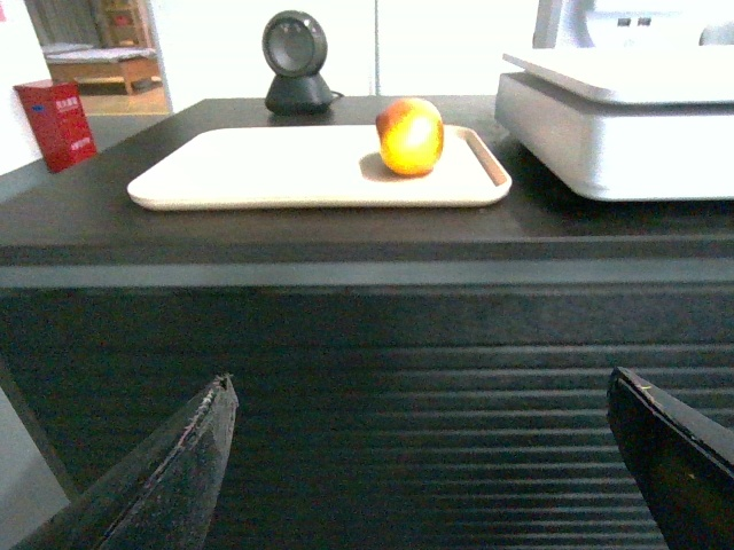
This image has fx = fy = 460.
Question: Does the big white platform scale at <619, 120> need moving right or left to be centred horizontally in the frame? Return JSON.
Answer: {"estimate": "left"}

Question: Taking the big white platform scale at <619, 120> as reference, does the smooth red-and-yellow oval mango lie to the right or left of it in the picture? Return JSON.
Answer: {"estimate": "left"}

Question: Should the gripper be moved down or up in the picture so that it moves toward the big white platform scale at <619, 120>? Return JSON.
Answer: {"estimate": "up"}

